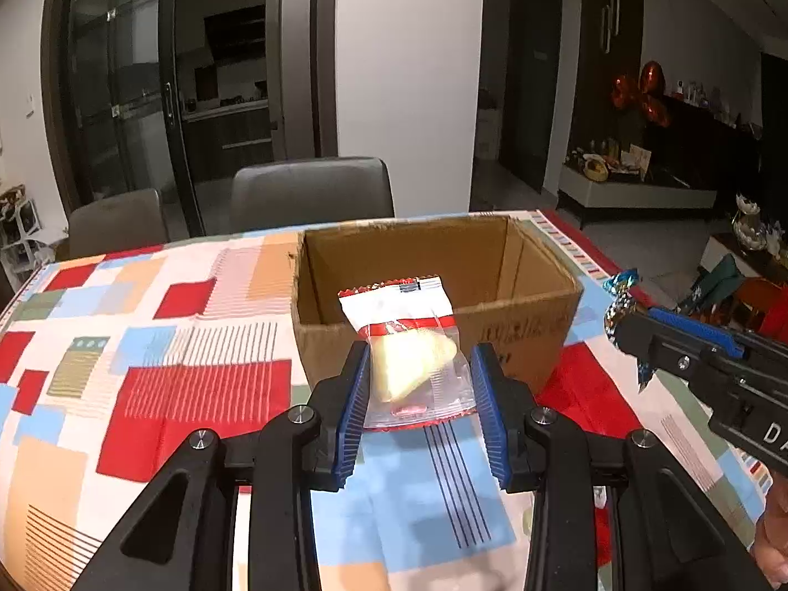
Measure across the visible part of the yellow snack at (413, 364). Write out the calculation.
Physical span ≈ 2.0 cm
Edge pixels: (407, 330), (418, 385)
Span in pixels = sqrt((418 - 407)^2 + (385 - 330)^2) = 56 px
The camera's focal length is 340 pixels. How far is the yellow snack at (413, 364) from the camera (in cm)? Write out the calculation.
Distance = focal length * physical span / span in pixels = 340 * 2.0 / 56 = 12.1 cm
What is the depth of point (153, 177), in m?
1.335
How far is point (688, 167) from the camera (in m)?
2.494
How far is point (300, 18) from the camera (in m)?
1.086
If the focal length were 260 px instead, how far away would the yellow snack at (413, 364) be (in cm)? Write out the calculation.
Distance = focal length * physical span / span in pixels = 260 * 2.0 / 56 = 9.3 cm
